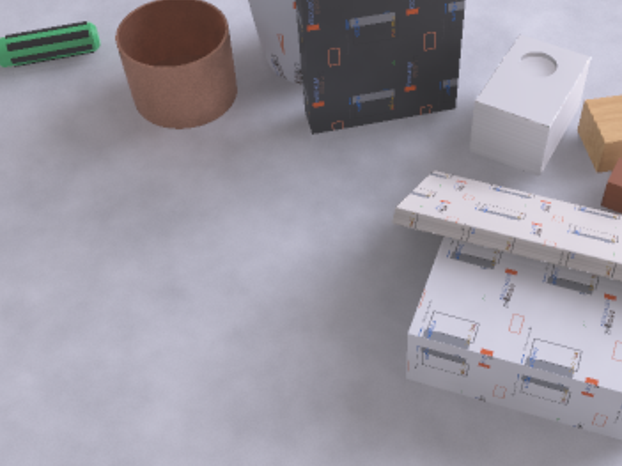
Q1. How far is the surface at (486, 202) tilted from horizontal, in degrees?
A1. 34 deg

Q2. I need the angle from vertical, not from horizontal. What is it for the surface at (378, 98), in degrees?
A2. 0 deg

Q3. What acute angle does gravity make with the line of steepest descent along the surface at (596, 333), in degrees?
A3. 90 deg

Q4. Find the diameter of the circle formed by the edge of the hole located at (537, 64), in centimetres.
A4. 2.4 cm

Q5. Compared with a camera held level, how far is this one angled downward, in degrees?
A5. 51 deg

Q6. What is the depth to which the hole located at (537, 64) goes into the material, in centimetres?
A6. 0.3 cm

